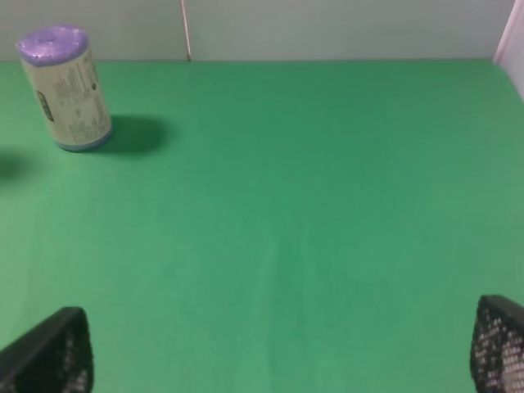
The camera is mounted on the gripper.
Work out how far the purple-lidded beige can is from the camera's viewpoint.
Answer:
0.44 m
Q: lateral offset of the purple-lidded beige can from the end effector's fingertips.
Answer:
0.18 m left
